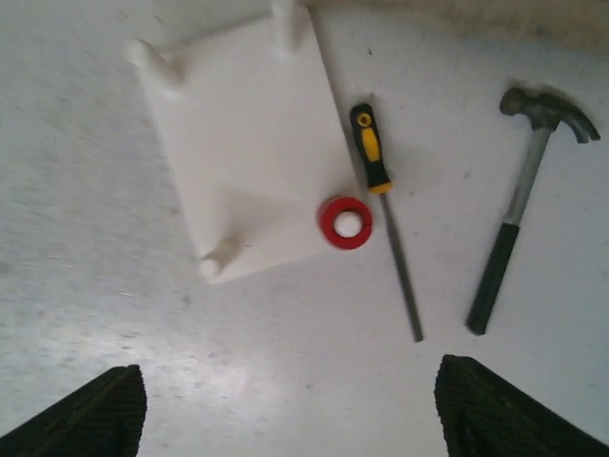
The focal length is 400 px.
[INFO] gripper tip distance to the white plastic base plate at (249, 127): 212 millimetres
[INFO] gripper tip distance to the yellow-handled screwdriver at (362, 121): 212 millimetres
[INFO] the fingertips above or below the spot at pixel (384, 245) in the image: below
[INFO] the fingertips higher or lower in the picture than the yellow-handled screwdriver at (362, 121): lower
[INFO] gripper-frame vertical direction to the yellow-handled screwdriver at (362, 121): up
